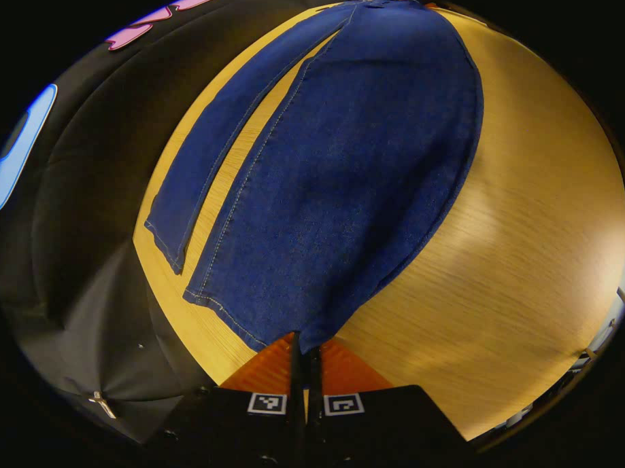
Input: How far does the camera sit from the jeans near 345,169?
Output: 13.8cm.
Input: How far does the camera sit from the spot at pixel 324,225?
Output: 14.1cm.
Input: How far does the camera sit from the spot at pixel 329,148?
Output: 14.6cm.
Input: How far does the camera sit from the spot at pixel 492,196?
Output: 9.0cm.
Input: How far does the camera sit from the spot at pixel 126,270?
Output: 36.7cm.
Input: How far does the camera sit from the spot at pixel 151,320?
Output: 37.4cm.
